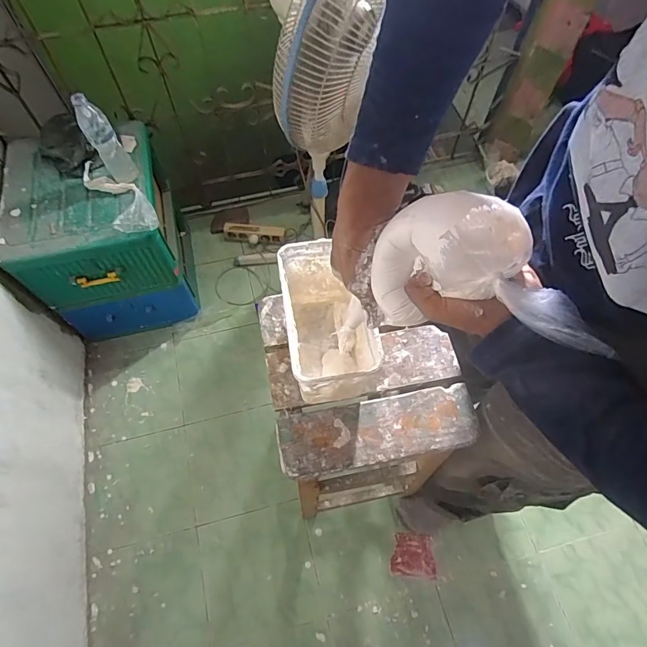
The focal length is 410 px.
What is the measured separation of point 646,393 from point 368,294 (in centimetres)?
24.4

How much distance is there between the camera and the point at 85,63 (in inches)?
42.71

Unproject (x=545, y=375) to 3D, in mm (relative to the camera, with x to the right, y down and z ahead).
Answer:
(175, 42, 330)

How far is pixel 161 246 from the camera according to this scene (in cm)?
110.8

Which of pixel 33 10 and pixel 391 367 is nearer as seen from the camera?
pixel 391 367

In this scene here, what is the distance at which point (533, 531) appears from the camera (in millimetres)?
1149

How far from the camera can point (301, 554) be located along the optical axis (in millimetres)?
1130

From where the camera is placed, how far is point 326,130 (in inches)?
31.90

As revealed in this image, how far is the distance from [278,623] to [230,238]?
49.18 inches

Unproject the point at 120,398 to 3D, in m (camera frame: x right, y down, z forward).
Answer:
(-0.650, 0.240, 1.311)

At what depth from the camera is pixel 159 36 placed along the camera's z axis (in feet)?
3.550

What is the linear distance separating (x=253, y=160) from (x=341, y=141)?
2.444ft

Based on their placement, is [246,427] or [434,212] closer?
[434,212]

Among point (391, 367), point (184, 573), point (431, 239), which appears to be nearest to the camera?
point (431, 239)

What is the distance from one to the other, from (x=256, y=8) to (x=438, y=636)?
169.1cm

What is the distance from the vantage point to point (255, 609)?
106.7 cm

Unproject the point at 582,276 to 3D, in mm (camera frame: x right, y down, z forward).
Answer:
(202, -36, 329)

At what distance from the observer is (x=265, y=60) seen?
4.213ft

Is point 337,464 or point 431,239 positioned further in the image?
point 337,464

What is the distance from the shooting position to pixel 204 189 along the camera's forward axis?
156.3 cm

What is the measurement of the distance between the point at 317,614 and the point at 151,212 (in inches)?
44.27

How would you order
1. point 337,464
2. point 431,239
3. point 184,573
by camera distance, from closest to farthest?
point 431,239
point 337,464
point 184,573

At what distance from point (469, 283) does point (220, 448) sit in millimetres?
1078
